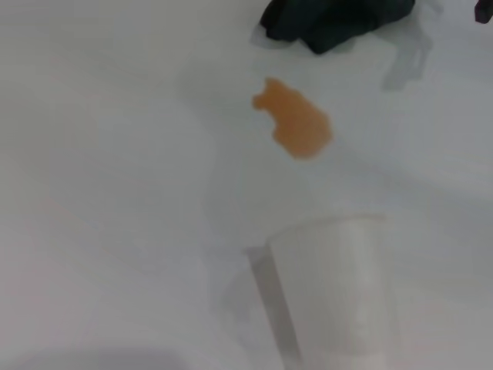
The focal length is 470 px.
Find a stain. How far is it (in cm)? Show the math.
Position in the image: (303, 130)
Edges: (262, 92), (323, 147)
Span in the image = √((323 - 262)² + (147 - 92)²) = 82 px
Real span ≈ 6.6 cm
Depth = focal length × real span / span in the image = 470 × 6.6 / 82 = 37.8 cm
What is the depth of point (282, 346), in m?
0.289
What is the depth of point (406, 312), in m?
0.306
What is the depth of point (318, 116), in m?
0.369
